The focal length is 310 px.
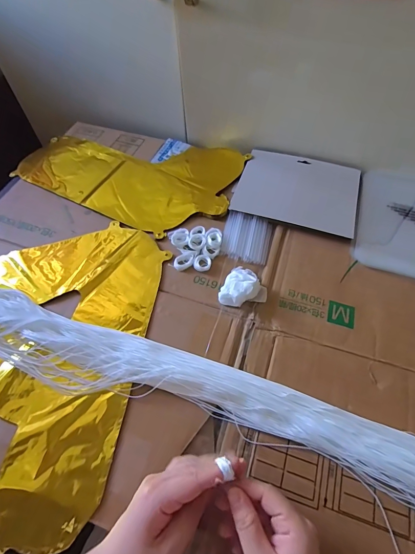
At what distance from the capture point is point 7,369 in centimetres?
38.7

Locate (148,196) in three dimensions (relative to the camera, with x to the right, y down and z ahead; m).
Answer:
(-0.101, -0.139, 0.531)

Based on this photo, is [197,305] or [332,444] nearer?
[332,444]

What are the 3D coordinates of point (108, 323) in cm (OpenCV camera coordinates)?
(-13.1, 6.1, 41.8)

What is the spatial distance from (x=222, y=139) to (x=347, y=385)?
491 millimetres

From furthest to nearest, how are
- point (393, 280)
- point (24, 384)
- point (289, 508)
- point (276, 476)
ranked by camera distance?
point (393, 280) > point (24, 384) > point (276, 476) > point (289, 508)

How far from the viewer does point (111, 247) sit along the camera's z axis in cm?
47.1

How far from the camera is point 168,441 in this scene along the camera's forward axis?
1.143 ft

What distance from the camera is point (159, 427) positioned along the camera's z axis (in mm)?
355

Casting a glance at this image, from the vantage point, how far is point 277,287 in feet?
1.443

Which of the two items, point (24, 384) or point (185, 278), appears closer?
point (24, 384)

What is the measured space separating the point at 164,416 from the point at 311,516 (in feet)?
0.568

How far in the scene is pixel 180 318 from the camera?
0.419m

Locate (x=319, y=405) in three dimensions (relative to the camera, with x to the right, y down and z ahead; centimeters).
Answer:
(12.0, 13.8, 34.5)

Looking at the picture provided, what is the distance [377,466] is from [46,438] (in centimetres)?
34.9

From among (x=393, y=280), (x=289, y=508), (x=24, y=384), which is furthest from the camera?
(x=393, y=280)

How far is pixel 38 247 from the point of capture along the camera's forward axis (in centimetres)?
47.5

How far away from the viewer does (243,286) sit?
411mm

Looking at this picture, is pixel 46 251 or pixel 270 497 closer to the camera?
pixel 270 497

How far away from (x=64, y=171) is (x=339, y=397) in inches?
22.97

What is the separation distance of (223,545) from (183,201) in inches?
17.29

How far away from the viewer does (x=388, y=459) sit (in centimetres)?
32.1

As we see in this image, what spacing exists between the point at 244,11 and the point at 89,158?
36.3 centimetres
